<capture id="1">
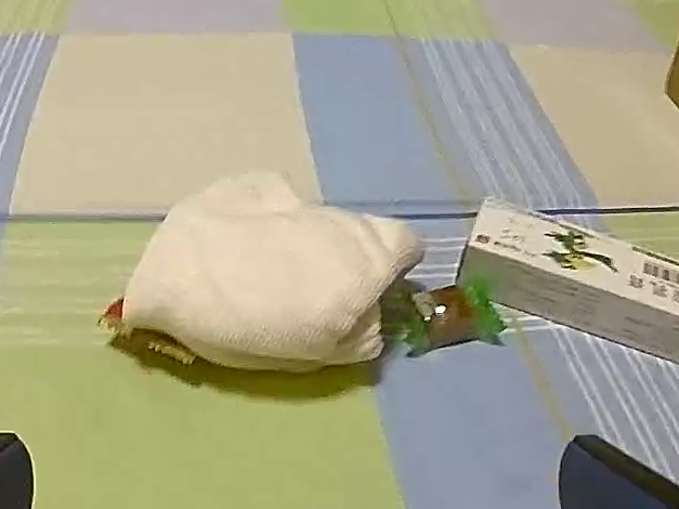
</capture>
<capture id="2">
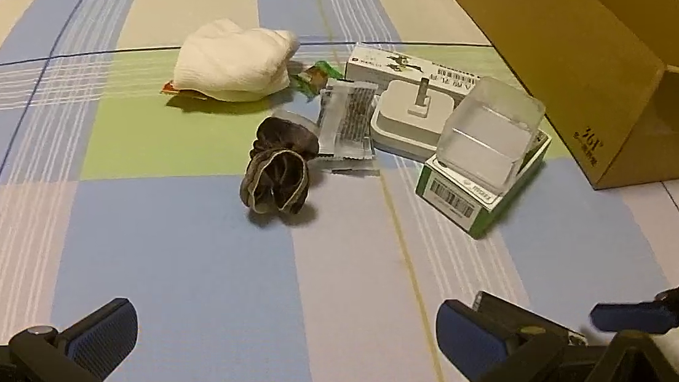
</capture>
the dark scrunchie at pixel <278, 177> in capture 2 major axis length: 62 mm
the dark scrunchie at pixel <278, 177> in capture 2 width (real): 36 mm
